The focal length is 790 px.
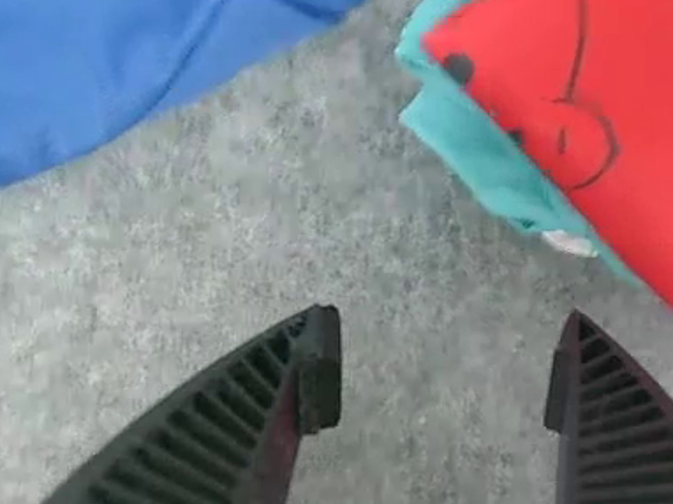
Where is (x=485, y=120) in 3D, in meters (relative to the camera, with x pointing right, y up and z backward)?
(0.042, 0.037, -0.218)

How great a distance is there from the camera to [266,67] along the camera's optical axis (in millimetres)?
255

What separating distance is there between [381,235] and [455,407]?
65mm

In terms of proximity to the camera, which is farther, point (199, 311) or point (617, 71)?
point (199, 311)

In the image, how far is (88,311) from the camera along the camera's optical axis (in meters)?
0.265

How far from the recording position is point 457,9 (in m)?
0.211

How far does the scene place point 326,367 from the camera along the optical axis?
124mm

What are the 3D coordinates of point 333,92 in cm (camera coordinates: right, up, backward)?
(-0.1, 5.2, -25.6)

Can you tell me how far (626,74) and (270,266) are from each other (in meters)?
0.126

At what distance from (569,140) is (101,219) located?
0.490 feet

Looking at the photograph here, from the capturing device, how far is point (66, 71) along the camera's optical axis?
0.245 m

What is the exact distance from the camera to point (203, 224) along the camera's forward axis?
0.262m

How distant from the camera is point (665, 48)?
212mm

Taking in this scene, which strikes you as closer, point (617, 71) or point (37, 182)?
point (617, 71)

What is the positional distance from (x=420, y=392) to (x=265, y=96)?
11.2 cm

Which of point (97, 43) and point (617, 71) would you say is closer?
point (617, 71)

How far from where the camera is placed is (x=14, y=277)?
0.864 ft
